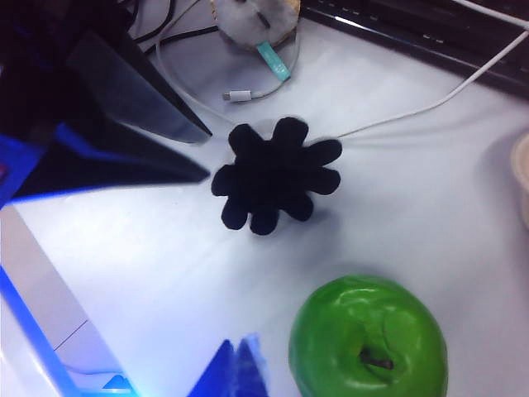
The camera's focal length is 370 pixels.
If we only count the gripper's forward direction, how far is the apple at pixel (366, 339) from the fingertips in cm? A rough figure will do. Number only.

6

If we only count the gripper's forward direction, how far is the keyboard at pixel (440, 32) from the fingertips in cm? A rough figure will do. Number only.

24

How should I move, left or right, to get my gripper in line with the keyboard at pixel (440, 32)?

right

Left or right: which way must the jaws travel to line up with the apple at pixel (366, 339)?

right

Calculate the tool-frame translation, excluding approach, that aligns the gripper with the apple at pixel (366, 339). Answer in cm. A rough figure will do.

right 5 and down 7

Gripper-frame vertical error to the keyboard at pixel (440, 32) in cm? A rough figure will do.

up 4

